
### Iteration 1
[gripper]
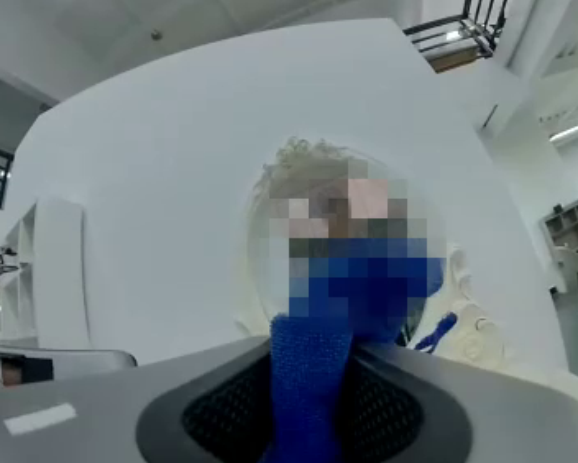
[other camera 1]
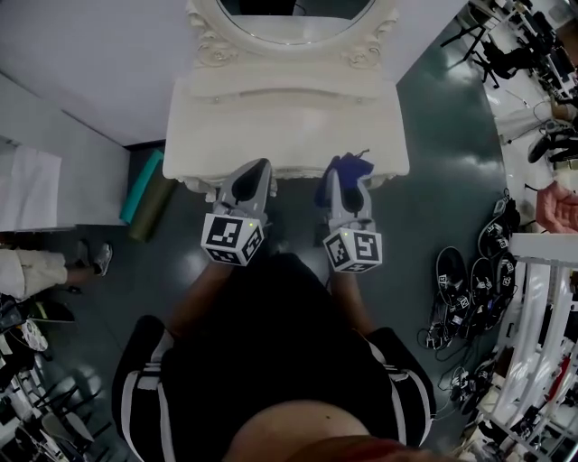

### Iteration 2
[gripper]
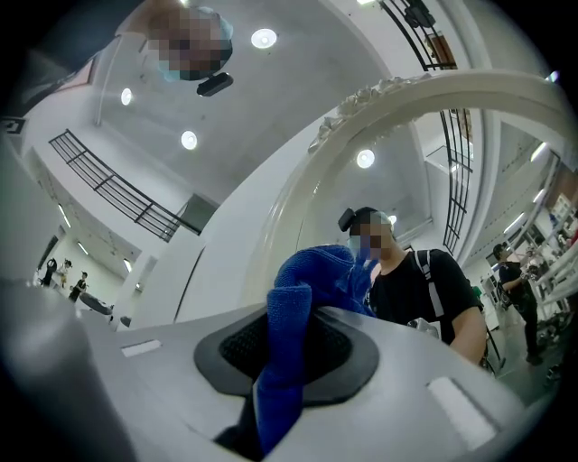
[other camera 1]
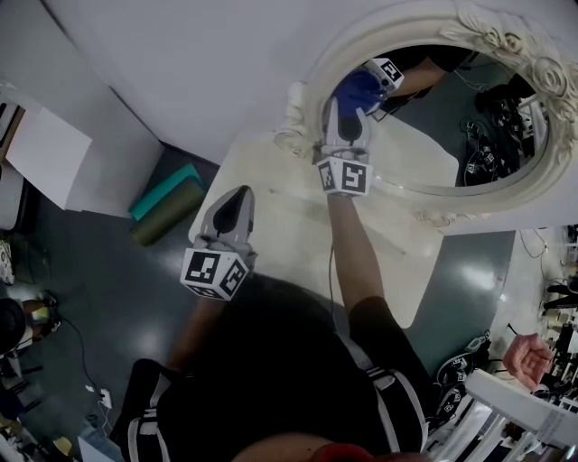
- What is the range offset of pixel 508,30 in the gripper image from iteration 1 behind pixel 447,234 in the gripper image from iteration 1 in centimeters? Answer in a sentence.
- Pixel 508,30 in the gripper image from iteration 1 sits deeper in the scene than pixel 447,234 in the gripper image from iteration 1, by 91.8 centimetres.
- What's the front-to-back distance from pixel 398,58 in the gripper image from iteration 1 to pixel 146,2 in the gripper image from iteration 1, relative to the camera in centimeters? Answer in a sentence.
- The depth of pixel 146,2 in the gripper image from iteration 1 exceeds that of pixel 398,58 in the gripper image from iteration 1 by 224.9 centimetres.
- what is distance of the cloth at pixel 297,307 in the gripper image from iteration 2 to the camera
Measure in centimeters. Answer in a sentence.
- The distance between the lens and the cloth at pixel 297,307 in the gripper image from iteration 2 is 7.6 centimetres.
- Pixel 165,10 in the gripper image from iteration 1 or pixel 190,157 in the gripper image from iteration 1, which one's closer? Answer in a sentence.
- For pixel 190,157 in the gripper image from iteration 1 versus pixel 165,10 in the gripper image from iteration 1, closer to the camera is pixel 190,157 in the gripper image from iteration 1.
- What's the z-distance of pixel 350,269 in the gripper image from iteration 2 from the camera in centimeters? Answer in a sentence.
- Pixel 350,269 in the gripper image from iteration 2 has a depth from the camera of 9.5 centimetres.
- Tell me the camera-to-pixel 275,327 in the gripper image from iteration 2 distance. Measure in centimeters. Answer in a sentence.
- Pixel 275,327 in the gripper image from iteration 2 appears at a camera distance of 7.5 centimetres.
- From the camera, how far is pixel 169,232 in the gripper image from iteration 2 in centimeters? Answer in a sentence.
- The camera is separated from pixel 169,232 in the gripper image from iteration 2 by 304.1 centimetres.
